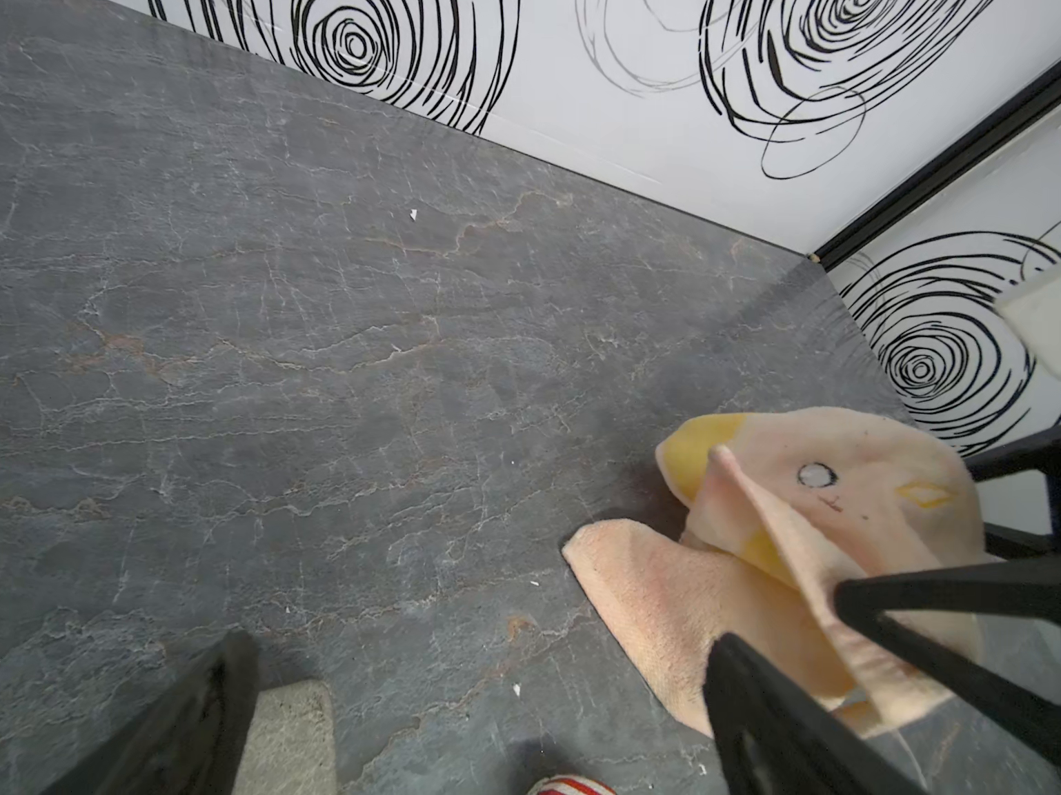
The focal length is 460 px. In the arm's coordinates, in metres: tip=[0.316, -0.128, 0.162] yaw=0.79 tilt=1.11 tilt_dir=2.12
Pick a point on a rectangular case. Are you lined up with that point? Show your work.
Rectangular case: at (290, 740)
Going straight down, the gripper lands at: (340, 684)
Gap right in the image ≈ -0.022 m
Gap up in the image ≈ -0.019 m
Image right, in the arm's axes = (cos(yaw), sin(yaw)) = (cos(0.79), sin(0.79)) = (0.704, 0.710)
Image up, in the arm's axes = (-sin(yaw), cos(yaw)) = (-0.710, 0.704)
Move = gap right × image right + gap up × image up = -0.022 × (0.704, 0.710) + (-0.019) × (-0.710, 0.704) = (-0.002, -0.029) m
Target = tip + move = (0.316, -0.128) + (-0.002, -0.029) = (0.314, -0.157) m
Distance to move = √((-0.002)² + (-0.029)²) = 0.029 m
Lined up (within 0.02 m)? 0.029 ≥ 0.02, so no
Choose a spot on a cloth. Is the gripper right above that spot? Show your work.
Cloth: at (725, 592)
Going straight down, the gripper lands at: (340, 684)
Gap right in the image ≈ 0.202 m
Gap up in the image ≈ 0.043 m
Image right, in the arm's axes = (cos(yaw), sin(yaw)) = (cos(0.79), sin(0.79)) = (0.704, 0.710)
Image up, in the arm's axes = (-sin(yaw), cos(yaw)) = (-0.710, 0.704)
Move = gap right × image right + gap up × image up = 0.202 × (0.704, 0.710) + 0.043 × (-0.710, 0.704) = (0.112, 0.174) m
Target = tip + move = (0.316, -0.128) + (0.112, 0.174) = (0.428, 0.046) m
Distance to move = √(0.112² + 0.174²) = 0.207 m
Lined up (within 0.02 m)? 0.207 ≥ 0.02, so no
